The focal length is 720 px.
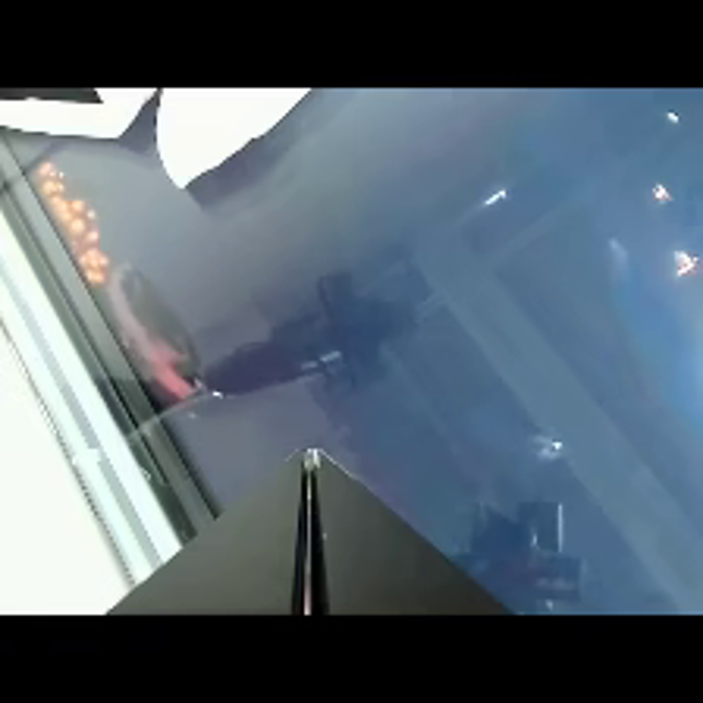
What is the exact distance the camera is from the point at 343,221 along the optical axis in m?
0.46

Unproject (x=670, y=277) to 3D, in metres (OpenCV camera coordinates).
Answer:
(0.196, -0.061, 0.388)

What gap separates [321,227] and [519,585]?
24.4 centimetres

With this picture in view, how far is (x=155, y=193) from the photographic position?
50.4 centimetres

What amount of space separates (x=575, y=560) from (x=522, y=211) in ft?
0.65

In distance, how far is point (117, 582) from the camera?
17.76 inches

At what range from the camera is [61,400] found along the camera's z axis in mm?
493

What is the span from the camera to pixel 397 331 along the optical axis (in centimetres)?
43.0

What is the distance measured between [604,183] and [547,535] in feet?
0.66

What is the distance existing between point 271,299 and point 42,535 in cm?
21.6

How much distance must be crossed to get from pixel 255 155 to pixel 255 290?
9.6 cm

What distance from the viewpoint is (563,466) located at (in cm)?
38.7

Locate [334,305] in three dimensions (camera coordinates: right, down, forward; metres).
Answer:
(0.018, -0.052, 0.446)

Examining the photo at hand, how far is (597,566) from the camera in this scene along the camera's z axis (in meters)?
0.37

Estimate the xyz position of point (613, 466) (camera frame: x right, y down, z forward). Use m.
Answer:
(0.162, 0.040, 0.379)

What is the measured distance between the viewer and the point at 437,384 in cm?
41.6

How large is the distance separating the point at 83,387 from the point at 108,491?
0.07 metres

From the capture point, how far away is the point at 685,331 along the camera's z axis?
0.38m
